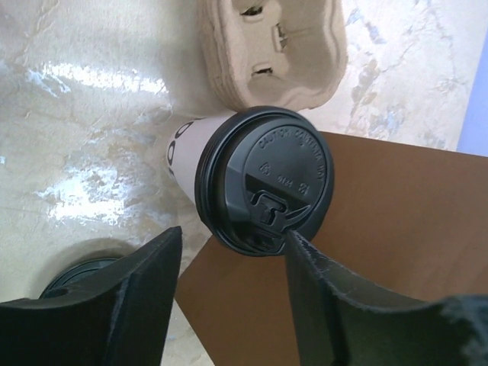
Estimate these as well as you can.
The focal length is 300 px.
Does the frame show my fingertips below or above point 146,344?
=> above
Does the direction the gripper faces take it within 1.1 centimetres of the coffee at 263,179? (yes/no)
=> no
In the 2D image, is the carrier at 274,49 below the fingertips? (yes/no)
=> no
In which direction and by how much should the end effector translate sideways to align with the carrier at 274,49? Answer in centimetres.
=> right 3.1 centimetres
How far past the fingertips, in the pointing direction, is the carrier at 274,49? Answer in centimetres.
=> 16.6 centimetres
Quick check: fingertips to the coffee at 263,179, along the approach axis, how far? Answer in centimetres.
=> 2.3 centimetres
